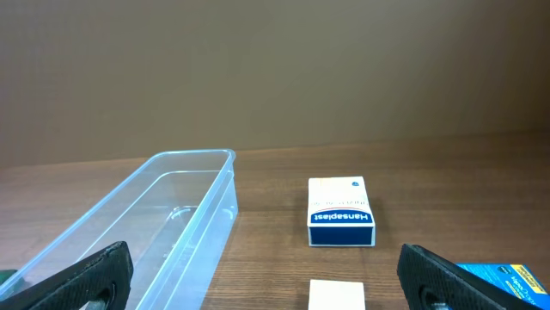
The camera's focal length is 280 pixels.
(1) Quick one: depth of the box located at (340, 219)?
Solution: 337 millimeters.
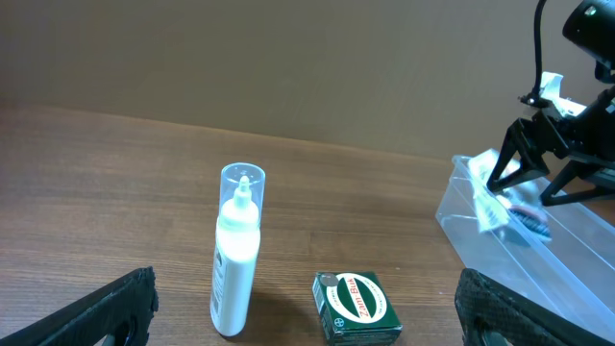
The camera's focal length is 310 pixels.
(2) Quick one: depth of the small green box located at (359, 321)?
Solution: 260 millimeters.
